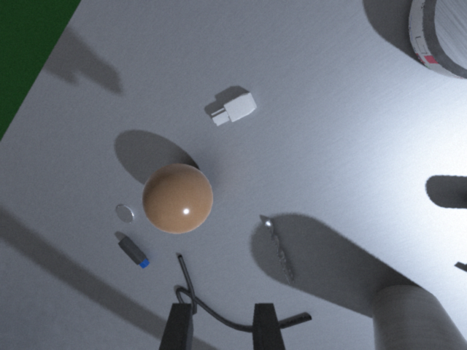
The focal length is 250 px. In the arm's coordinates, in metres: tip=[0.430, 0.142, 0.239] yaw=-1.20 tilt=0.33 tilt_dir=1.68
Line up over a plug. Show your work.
Plug: pixel (235, 109)
Going straight down, the gripper lands at: (275, 176)
Offset right in the picture ≈ -0.038 m
Offset up in the picture ≈ 0.061 m
Picture right, in the arm's axes = (cos(yaw), sin(yaw)) = (cos(-1.20), sin(-1.20)) = (0.362, -0.932)
Picture up, in the arm's axes = (-sin(yaw), cos(yaw)) = (0.932, 0.362)
Move = offset right × picture right + offset up × picture up = -0.038 × (0.362, -0.932) + 0.061 × (0.932, 0.362) = (0.043, 0.057) m
Target = tip + move = (0.430, 0.142) + (0.043, 0.057) = (0.473, 0.199) m
Length of the move = √(0.043² + 0.057²) = 0.071 m
Lined up to begin with (within 0.02 m)? 0.071 ≥ 0.02, so no
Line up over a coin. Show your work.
Coin: pixel (125, 214)
Going straight down, the gripper lands at: (275, 176)
Offset right in the picture ≈ -0.181 m
Offset up in the picture ≈ -0.082 m
Picture right, in the arm's axes = (cos(yaw), sin(yaw)) = (cos(-1.20), sin(-1.20)) = (0.362, -0.932)
Picture up, in the arm's axes = (-sin(yaw), cos(yaw)) = (0.932, 0.362)
Move = offset right × picture right + offset up × picture up = -0.181 × (0.362, -0.932) + (-0.082) × (0.932, 0.362) = (-0.142, 0.139) m
Target = tip + move = (0.430, 0.142) + (-0.142, 0.139) = (0.288, 0.281) m
Length of the move = √((-0.142)² + 0.139²) = 0.199 m
Lined up to begin with (within 0.02 m)? 0.199 ≥ 0.02, so no
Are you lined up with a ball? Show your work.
Ball: pixel (176, 198)
Going straight down, the gripper lands at: (275, 176)
Offset right in the picture ≈ -0.072 m
Offset up in the picture ≈ -0.006 m
Picture right, in the arm's axes = (cos(yaw), sin(yaw)) = (cos(-1.20), sin(-1.20)) = (0.362, -0.932)
Picture up, in the arm's axes = (-sin(yaw), cos(yaw)) = (0.932, 0.362)
Move = offset right × picture right + offset up × picture up = -0.072 × (0.362, -0.932) + (-0.006) × (0.932, 0.362) = (-0.032, 0.065) m
Target = tip + move = (0.430, 0.142) + (-0.032, 0.065) = (0.398, 0.207) m
Length of the move = √((-0.032)² + 0.065²) = 0.072 m
Lined up (within 0.02 m)? 0.072 ≥ 0.02, so no
